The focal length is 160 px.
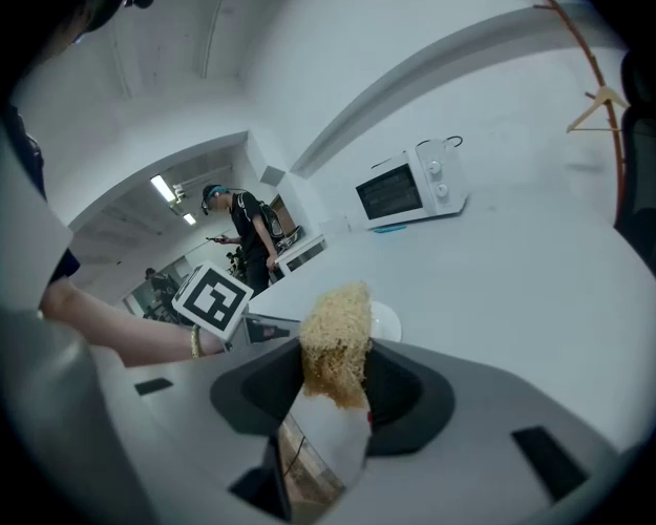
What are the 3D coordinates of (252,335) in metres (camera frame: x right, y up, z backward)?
(-0.096, -0.093, -0.182)

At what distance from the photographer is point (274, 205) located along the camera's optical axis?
7.267ft

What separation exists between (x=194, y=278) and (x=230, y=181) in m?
4.336

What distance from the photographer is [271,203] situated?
2191mm

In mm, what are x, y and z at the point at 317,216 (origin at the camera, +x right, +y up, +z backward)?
(-111, 483, -1632)

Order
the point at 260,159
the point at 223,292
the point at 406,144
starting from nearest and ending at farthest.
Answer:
the point at 223,292 < the point at 406,144 < the point at 260,159

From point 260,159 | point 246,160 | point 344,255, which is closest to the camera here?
point 344,255

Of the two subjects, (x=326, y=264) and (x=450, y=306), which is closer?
(x=450, y=306)

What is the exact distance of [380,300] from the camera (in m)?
0.274

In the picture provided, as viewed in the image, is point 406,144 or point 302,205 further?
point 302,205

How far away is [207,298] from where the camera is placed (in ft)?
0.519

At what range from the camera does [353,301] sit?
0.110 m

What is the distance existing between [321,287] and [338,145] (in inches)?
46.43

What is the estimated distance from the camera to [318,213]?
64.40 inches

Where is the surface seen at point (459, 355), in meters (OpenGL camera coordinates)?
(0.139, -0.100, -0.125)

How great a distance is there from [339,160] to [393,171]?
32.99 inches

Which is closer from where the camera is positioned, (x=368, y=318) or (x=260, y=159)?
(x=368, y=318)

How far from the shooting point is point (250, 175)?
2326mm

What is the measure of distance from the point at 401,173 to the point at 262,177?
1.615 m

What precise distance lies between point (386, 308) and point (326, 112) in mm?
1223

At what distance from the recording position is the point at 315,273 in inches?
22.23

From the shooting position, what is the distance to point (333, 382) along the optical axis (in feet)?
0.308

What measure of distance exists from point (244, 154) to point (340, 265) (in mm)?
2770
